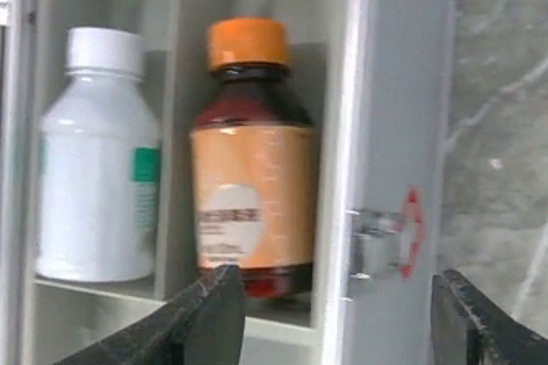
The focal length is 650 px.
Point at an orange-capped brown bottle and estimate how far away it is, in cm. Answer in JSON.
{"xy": [254, 139], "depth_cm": 21.9}
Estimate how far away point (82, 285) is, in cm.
26.1
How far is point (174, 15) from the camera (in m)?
0.239
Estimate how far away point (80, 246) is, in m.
0.249
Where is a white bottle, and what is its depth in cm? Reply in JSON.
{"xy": [100, 136], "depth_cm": 24.7}
